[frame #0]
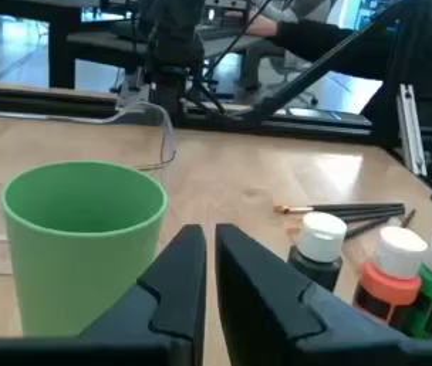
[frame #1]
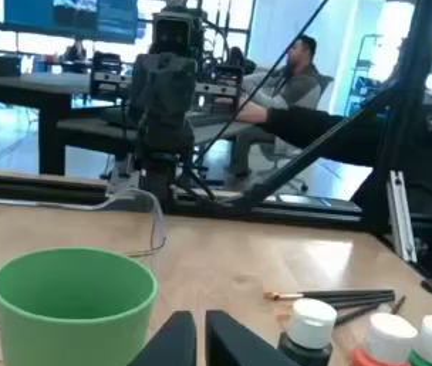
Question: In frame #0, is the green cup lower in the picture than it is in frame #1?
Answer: no

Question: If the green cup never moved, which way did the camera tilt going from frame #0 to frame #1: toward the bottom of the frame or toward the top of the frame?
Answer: toward the top of the frame

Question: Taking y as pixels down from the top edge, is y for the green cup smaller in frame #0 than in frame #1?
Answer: yes

